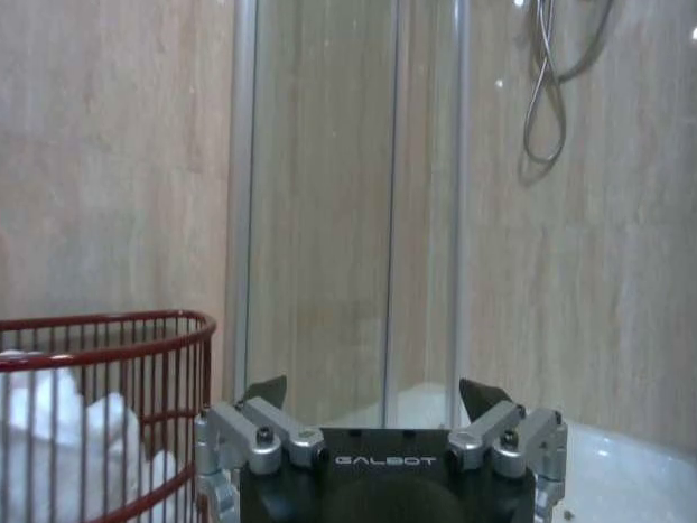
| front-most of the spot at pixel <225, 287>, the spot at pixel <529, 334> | spot at pixel <225, 287> |
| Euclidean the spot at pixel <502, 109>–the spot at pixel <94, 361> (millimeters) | 1227 |
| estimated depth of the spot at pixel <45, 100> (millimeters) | 525 |
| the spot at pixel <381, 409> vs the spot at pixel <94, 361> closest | spot at pixel <94, 361> |
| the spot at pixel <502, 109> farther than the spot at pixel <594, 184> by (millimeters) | 170 |
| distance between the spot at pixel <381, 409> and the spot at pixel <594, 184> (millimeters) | 908 |
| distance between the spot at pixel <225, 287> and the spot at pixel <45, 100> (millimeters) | 345 |
